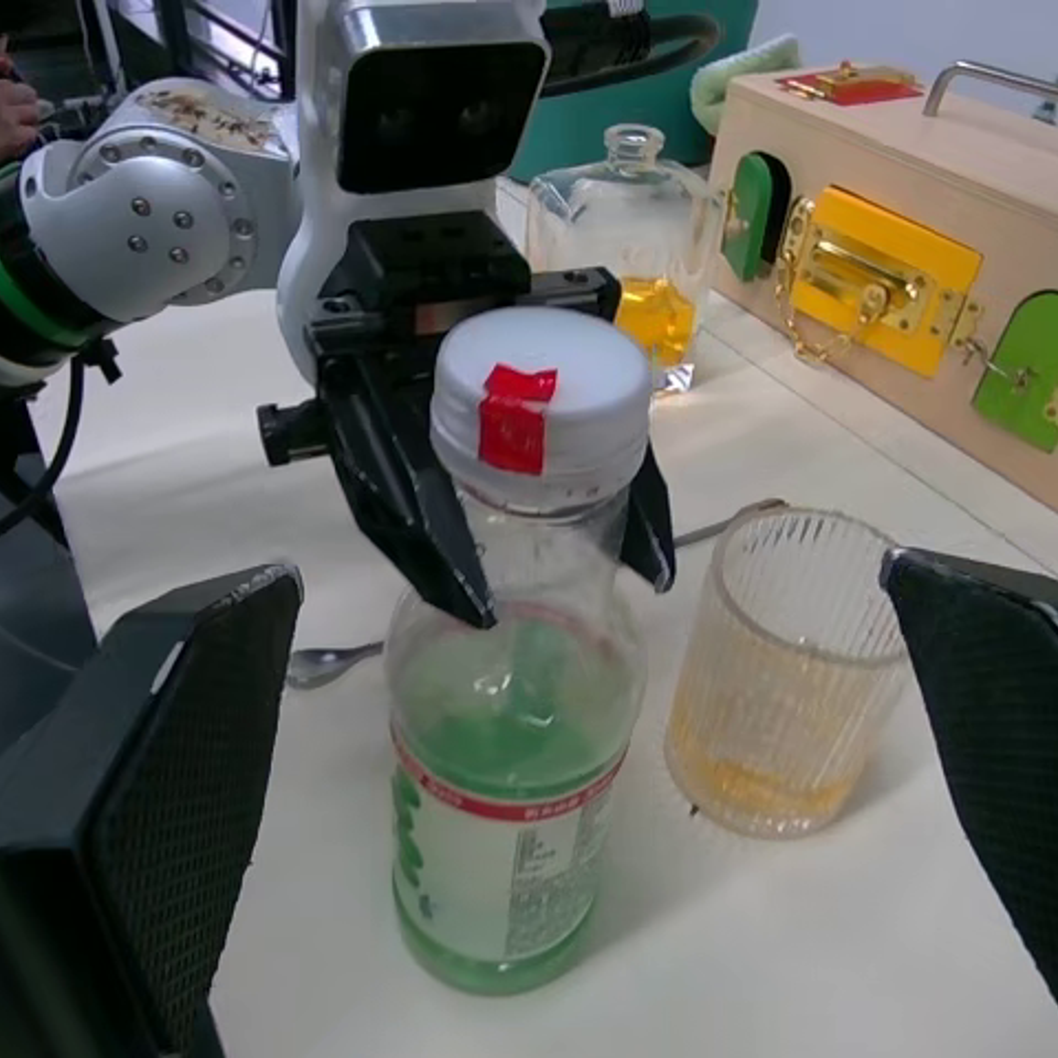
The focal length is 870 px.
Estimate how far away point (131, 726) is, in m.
0.062
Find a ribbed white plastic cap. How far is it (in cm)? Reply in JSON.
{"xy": [567, 450], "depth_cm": 14.0}
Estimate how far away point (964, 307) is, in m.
0.447
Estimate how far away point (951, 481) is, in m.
0.452
